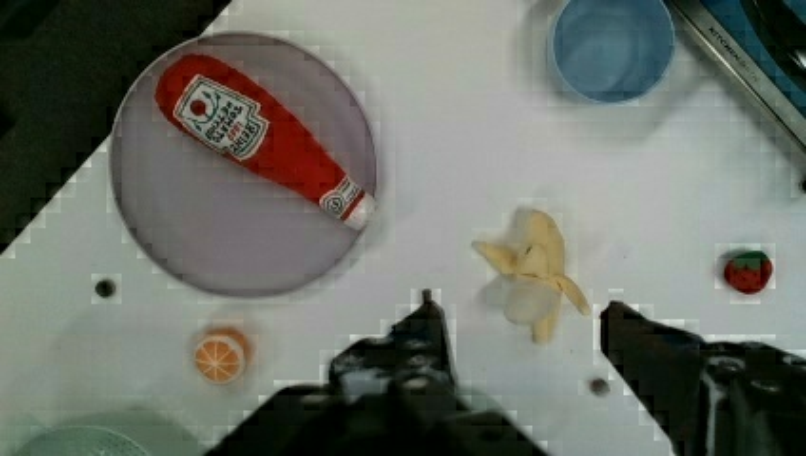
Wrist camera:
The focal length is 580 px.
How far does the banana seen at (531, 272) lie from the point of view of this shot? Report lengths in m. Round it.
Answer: Estimated at 0.57 m.
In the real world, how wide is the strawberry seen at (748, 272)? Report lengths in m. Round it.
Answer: Around 0.05 m across.
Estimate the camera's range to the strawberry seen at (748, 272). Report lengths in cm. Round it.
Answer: The camera is 58 cm from the strawberry seen at (748, 272).
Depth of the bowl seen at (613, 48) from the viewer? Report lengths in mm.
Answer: That's 568 mm.
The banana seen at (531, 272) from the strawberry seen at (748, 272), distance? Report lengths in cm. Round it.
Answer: It's about 21 cm.
